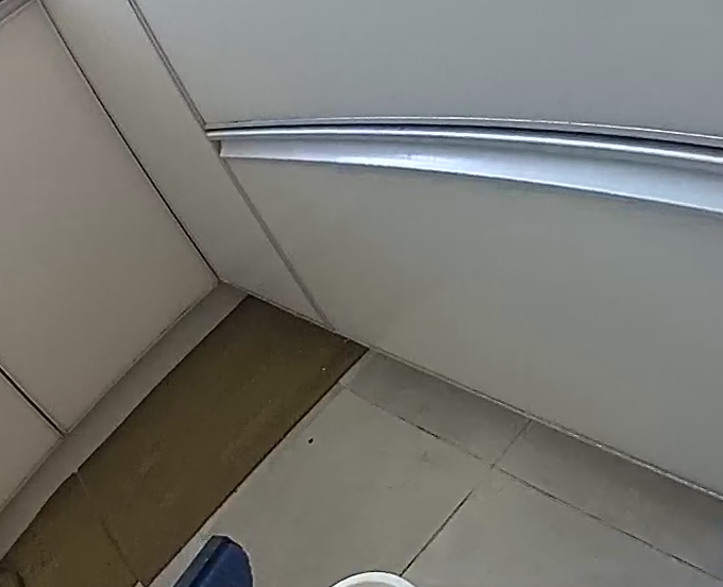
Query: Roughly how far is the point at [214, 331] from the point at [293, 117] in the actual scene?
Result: The distance of the point at [214, 331] from the point at [293, 117] is about 74.1 cm.
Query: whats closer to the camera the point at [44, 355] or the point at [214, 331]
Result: Weighing the point at [44, 355] against the point at [214, 331] for camera distance, the nearer is the point at [44, 355].
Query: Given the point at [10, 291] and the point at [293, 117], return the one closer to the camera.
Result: Comparing the point at [10, 291] with the point at [293, 117], the nearer to the camera is the point at [293, 117].
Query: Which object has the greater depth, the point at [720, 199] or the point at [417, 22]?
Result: Of the point at [720, 199] and the point at [417, 22], the camera is farther from the point at [417, 22].
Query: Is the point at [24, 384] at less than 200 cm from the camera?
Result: Yes.
